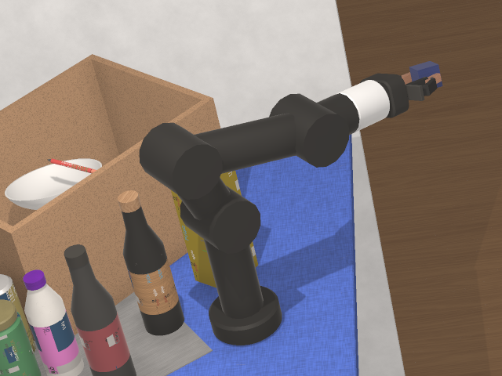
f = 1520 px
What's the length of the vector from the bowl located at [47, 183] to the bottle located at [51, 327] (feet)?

approximately 1.3 feet

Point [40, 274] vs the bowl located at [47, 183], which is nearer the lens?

point [40, 274]

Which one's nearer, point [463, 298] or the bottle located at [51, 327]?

the bottle located at [51, 327]

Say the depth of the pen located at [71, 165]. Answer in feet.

approximately 7.8 feet

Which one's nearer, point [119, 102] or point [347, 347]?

point [347, 347]

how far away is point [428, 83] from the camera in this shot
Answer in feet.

approximately 7.1 feet

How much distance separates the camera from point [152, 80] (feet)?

approximately 8.0 feet

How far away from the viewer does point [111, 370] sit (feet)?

approximately 7.0 feet

